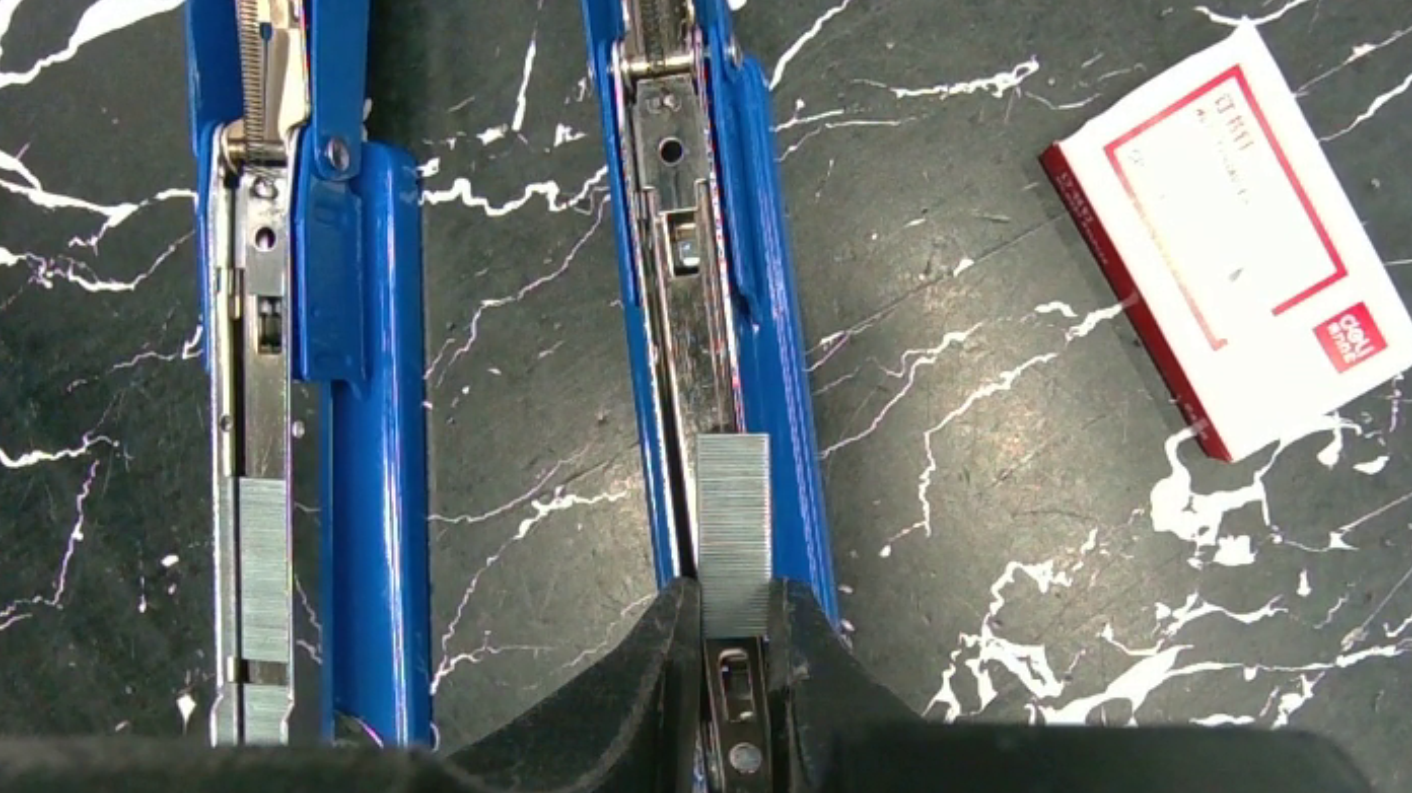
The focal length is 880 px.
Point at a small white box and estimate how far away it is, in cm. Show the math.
Position in the image: (1195, 179)
Edge pixels: (1143, 86), (1327, 411)
Apparent span = √((1327 - 1143)² + (411 - 86)²) = 373 px
True span ≈ 6.7 cm
Depth = focal length × true span / apparent span = 880 × 6.7 / 373 = 15.8 cm
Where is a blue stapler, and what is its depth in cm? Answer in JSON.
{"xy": [305, 191], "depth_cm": 15.5}
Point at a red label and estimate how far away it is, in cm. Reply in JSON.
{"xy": [1352, 337], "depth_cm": 15.8}
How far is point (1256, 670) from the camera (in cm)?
17.9
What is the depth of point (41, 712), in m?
0.206
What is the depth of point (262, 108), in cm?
15.5
